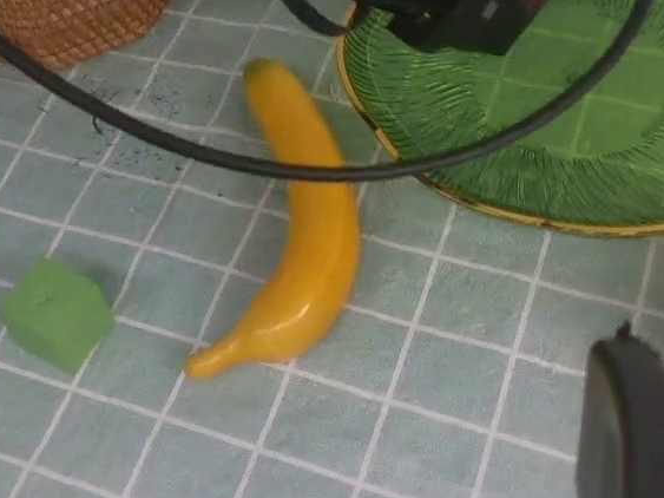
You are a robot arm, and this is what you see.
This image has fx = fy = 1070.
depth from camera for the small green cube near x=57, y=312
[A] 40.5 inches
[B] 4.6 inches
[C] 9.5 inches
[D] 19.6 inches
[D] 19.6 inches
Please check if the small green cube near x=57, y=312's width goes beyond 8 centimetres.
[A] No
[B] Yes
[A] No
